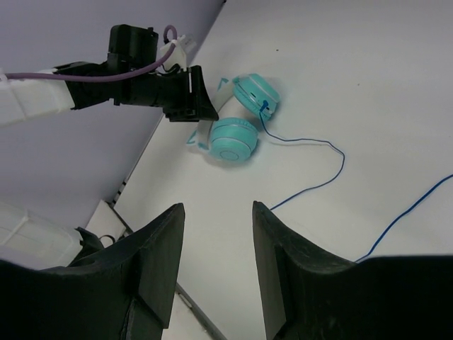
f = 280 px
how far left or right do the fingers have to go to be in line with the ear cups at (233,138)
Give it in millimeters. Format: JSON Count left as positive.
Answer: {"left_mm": -16}
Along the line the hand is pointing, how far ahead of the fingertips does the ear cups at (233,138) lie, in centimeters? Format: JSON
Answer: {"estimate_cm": 24.7}
